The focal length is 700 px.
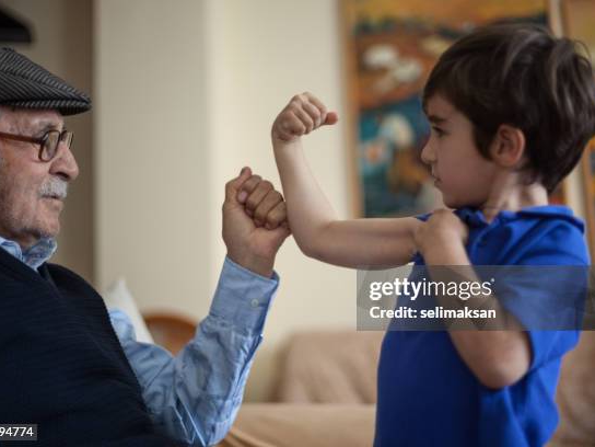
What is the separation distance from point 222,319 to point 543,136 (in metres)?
0.65

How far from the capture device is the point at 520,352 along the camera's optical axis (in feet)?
2.66

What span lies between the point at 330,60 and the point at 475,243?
2.60m

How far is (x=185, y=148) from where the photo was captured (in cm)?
318

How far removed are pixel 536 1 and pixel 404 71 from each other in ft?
2.17

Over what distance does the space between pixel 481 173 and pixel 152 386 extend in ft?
2.43

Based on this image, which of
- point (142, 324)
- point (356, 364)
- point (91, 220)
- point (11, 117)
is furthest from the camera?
point (91, 220)

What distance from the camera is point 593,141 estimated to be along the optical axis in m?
3.01

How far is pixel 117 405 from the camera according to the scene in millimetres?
1083

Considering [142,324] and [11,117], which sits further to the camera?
[142,324]

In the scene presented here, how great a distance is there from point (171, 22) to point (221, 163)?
2.28 feet

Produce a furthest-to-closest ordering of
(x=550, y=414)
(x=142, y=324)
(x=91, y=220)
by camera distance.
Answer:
(x=91, y=220) > (x=142, y=324) > (x=550, y=414)

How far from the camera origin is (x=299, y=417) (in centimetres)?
200

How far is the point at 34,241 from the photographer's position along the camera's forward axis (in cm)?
119

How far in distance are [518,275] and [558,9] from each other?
8.73 feet

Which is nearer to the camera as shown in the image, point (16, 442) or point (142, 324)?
point (16, 442)

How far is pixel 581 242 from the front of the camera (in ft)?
2.92

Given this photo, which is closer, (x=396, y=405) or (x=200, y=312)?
(x=396, y=405)

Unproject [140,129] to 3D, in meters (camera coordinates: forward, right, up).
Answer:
(3.24, -0.73, 0.44)

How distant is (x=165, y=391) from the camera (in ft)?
4.24

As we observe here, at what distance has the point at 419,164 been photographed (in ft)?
10.5

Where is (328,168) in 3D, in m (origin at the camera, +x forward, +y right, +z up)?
(3.30, 0.15, 0.26)

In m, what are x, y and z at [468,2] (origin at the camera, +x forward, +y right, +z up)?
(3.21, 0.79, 1.02)
